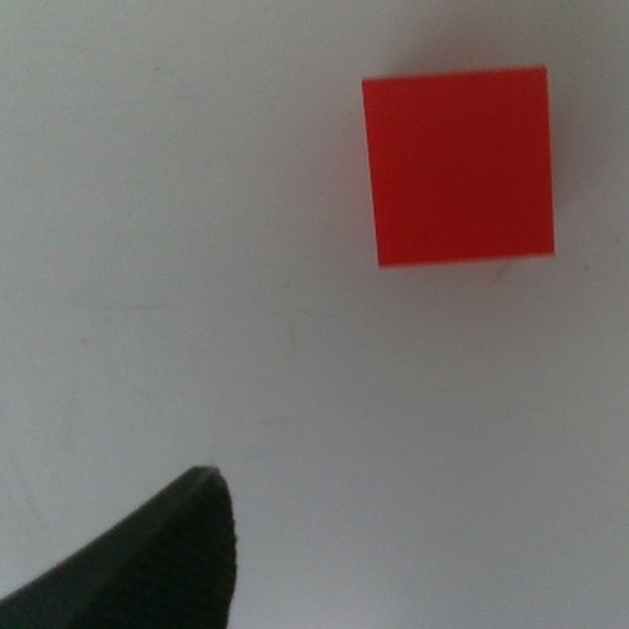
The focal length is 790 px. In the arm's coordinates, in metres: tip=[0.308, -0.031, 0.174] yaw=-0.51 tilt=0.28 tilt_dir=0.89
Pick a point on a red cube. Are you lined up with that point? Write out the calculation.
Red cube: at (458, 124)
Going straight down, the gripper lands at: (430, 378)
Gap right in the picture ≈ 0.005 m
Gap up in the picture ≈ 0.075 m
Picture right, in the arm's axes = (cos(yaw), sin(yaw)) = (cos(-0.51), sin(-0.51)) = (0.873, -0.488)
Picture up, in the arm's axes = (-sin(yaw), cos(yaw)) = (0.488, 0.873)
Move = gap right × picture right + gap up × picture up = 0.005 × (0.873, -0.488) + 0.075 × (0.488, 0.873) = (0.041, 0.063) m
New position = tip + move = (0.308, -0.031) + (0.041, 0.063) = (0.349, 0.032) m
Length of the move = √(0.041² + 0.063²) = 0.075 m
Lined up (within 0.02 m)? 0.075 ≥ 0.02, so no
